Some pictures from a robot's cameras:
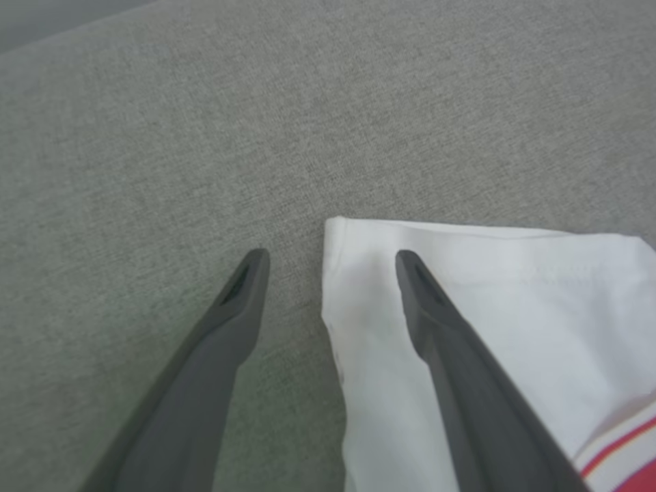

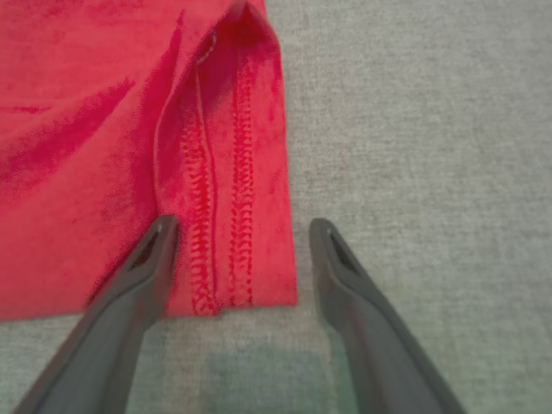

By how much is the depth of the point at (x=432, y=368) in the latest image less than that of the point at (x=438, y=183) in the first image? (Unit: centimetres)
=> 5.9
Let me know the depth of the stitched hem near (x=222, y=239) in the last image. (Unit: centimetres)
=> 9.9
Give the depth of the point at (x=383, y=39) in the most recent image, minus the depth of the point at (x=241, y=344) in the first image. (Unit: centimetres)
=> 4.9
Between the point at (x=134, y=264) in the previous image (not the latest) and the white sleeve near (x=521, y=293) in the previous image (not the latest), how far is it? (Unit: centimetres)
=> 13.6
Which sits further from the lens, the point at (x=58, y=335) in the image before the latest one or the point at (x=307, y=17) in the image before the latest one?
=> point at (x=307, y=17) in the image before the latest one
